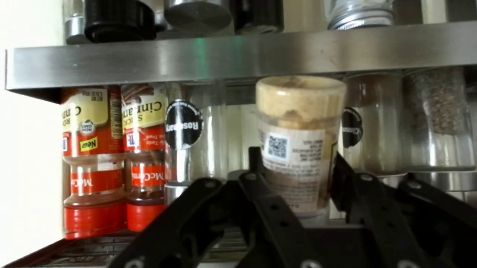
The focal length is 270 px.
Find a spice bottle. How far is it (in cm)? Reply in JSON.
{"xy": [298, 160], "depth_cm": 13.0}
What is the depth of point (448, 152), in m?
0.190
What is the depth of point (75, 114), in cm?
19.2
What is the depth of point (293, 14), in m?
0.246
